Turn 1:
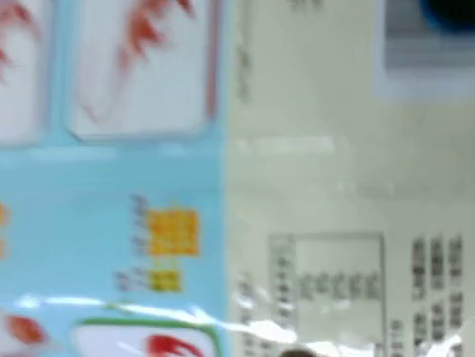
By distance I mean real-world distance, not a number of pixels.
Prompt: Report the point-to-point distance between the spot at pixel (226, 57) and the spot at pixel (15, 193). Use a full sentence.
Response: A string stretched from the spot at pixel (226, 57) to the spot at pixel (15, 193) would measure 6.2 cm.

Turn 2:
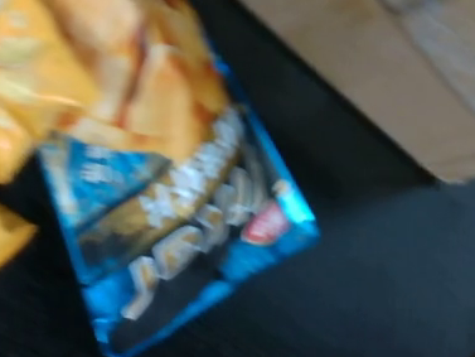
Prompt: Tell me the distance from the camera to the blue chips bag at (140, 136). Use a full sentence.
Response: The blue chips bag at (140, 136) sits 38.8 cm from the camera.

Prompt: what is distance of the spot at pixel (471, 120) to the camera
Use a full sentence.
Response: The estimated depth of the spot at pixel (471, 120) from the camera is 42.7 cm.

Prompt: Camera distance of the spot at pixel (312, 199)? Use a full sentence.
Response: The spot at pixel (312, 199) is at a depth of 47.6 cm.

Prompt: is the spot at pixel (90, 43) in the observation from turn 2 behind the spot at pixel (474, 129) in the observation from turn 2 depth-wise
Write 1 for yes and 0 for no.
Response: 0

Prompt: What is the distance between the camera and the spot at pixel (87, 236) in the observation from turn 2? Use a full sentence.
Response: The image puts the spot at pixel (87, 236) in the observation from turn 2 at a depth of 37.4 cm.

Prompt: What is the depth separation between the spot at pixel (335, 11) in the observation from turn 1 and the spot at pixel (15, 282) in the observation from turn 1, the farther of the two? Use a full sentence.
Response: Measured from the camera, the spot at pixel (15, 282) in the observation from turn 1 sits behind the spot at pixel (335, 11) in the observation from turn 1 by 2.6 cm.

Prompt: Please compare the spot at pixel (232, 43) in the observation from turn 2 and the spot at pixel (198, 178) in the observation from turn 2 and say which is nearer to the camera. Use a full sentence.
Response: For the spot at pixel (232, 43) in the observation from turn 2 versus the spot at pixel (198, 178) in the observation from turn 2, closer to the camera is the spot at pixel (198, 178) in the observation from turn 2.

